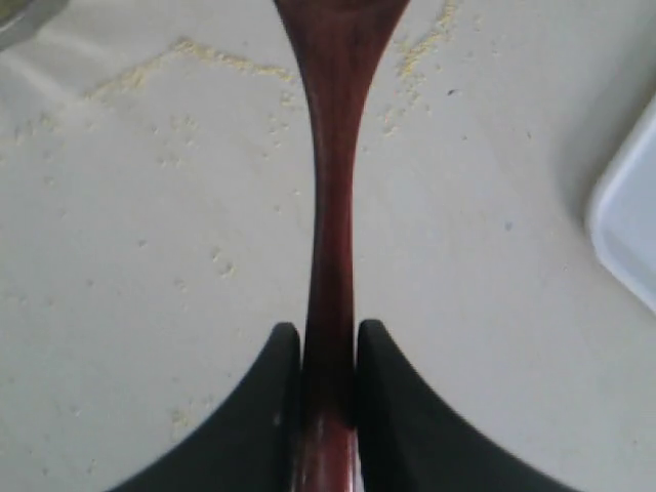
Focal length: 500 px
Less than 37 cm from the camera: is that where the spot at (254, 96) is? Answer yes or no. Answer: yes
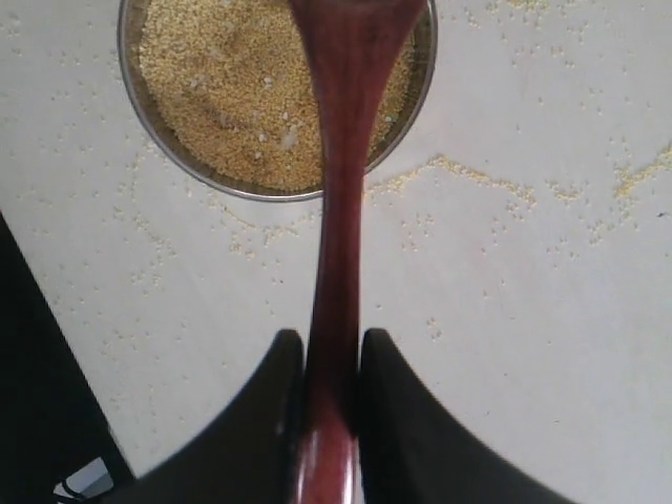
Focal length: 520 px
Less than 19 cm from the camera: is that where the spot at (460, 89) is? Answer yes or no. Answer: no
